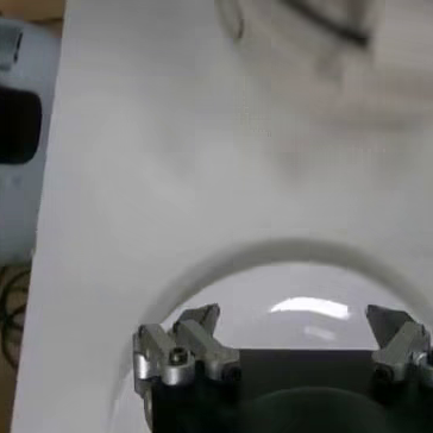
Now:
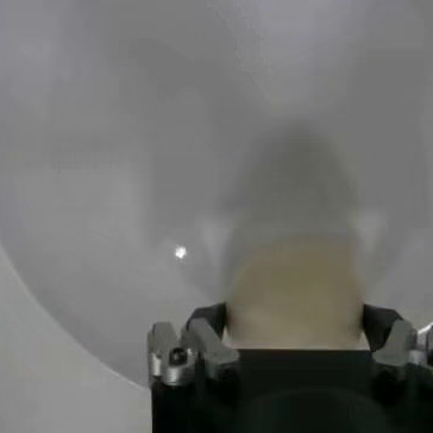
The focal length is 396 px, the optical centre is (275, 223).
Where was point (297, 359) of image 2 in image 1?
on the gripper
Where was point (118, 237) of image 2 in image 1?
out of view
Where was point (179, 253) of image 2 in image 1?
out of view
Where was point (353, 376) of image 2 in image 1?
on the gripper
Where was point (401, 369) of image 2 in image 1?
on the gripper
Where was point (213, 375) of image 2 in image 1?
on the gripper
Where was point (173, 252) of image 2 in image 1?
out of view
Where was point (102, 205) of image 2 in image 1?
out of view
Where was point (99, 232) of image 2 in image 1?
out of view
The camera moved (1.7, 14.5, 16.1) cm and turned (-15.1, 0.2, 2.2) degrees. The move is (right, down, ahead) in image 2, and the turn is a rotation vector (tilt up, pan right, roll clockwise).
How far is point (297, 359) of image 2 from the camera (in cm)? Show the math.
Same point in image 1: it moves with the camera, so can't triangulate
Depth ≈ 16.3 cm
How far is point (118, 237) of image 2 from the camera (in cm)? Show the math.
Same point in image 1: out of view, so can't triangulate
Depth ≈ 22.9 cm
